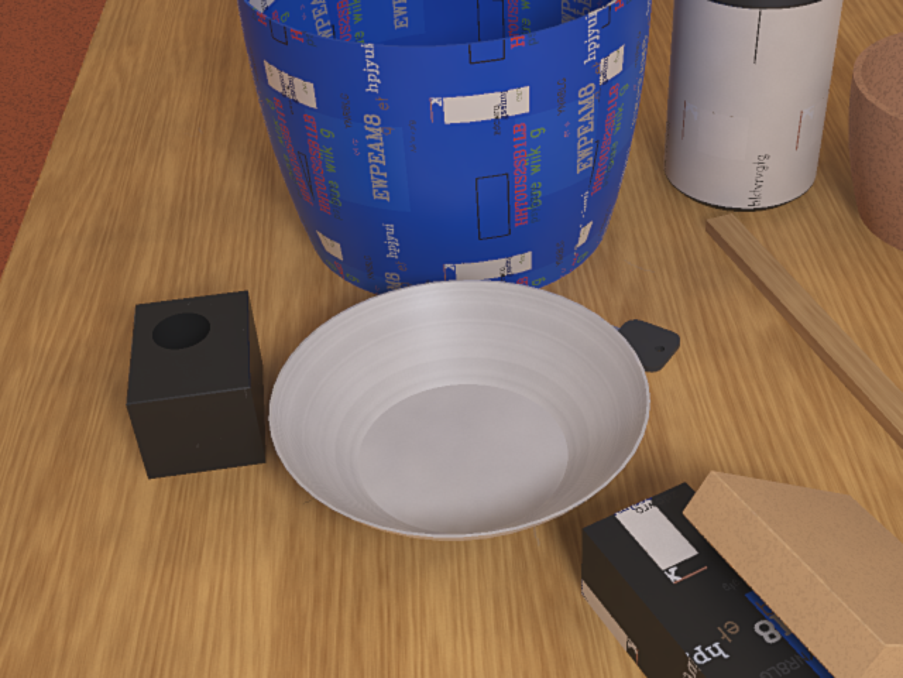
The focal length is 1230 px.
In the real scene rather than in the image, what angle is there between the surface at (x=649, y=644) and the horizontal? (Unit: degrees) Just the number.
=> 90
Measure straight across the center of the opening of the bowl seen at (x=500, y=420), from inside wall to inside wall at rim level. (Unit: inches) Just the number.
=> 5.3
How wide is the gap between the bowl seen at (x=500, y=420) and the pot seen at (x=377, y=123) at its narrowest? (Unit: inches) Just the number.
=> 0.8
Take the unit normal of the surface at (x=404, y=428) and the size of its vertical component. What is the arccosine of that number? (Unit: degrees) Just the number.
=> 0
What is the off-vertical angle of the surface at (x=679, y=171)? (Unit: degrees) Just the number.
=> 0
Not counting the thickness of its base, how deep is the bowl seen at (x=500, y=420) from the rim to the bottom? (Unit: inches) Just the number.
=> 1.2
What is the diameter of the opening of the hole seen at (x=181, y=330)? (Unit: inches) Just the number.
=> 0.9
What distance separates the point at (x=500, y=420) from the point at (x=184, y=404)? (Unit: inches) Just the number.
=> 4.8
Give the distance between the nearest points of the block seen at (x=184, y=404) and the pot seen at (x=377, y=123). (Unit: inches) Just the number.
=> 2.1
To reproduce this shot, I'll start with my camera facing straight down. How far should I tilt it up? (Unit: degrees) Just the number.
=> 51
